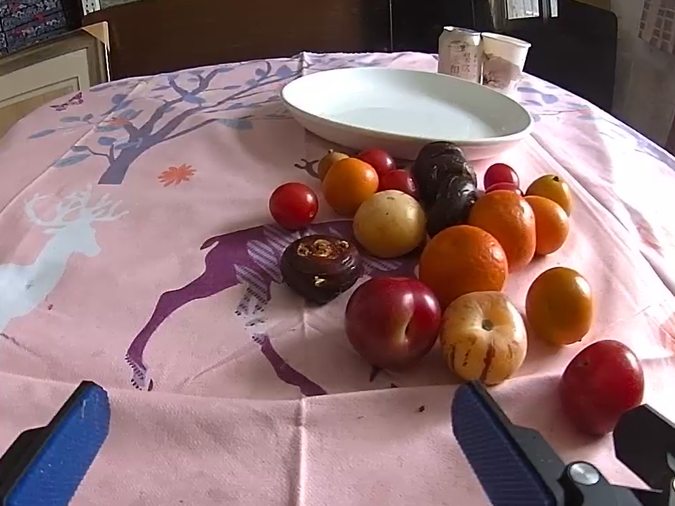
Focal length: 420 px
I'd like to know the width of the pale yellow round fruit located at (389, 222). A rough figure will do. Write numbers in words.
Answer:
Four centimetres.
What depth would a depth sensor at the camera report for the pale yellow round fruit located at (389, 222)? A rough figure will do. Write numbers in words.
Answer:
Twenty-three centimetres.
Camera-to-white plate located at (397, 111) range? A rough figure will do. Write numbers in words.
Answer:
Forty-three centimetres.
